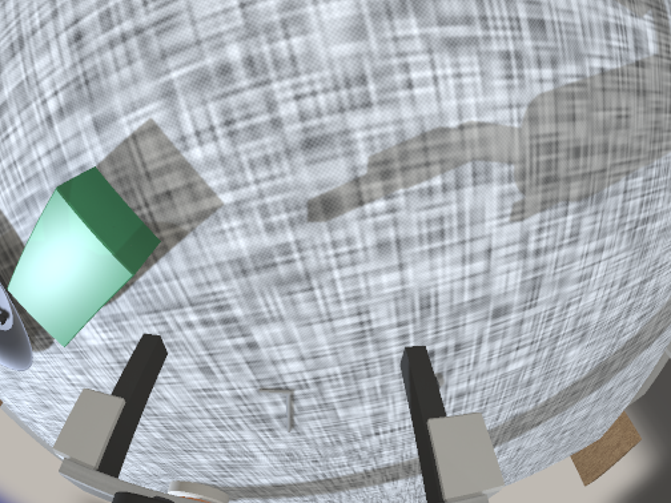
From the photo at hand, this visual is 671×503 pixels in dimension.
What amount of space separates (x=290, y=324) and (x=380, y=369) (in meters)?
0.074

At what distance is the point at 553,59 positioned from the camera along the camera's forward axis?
0.372 ft

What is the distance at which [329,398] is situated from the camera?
0.219 meters

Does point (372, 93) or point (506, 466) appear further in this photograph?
point (506, 466)

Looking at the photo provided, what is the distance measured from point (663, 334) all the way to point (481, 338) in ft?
1.277

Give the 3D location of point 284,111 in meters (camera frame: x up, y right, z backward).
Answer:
(0.059, -0.021, -0.122)

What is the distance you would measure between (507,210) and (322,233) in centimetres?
10.1

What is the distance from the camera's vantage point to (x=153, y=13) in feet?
0.303

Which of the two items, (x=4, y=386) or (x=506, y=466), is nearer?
(x=4, y=386)

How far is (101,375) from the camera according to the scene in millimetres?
199

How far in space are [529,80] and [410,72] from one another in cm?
6.4

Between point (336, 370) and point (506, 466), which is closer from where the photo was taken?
point (336, 370)

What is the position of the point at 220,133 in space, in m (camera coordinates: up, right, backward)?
(0.051, -0.050, -0.124)

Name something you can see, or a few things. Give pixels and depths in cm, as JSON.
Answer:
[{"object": "hex key", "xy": [288, 402], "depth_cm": 21.4}, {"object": "block", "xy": [79, 254], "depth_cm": 11.0}]

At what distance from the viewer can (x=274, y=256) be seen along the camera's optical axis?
156 millimetres

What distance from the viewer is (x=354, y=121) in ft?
0.416

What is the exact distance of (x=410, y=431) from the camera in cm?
25.9

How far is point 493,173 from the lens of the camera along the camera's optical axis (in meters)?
0.143
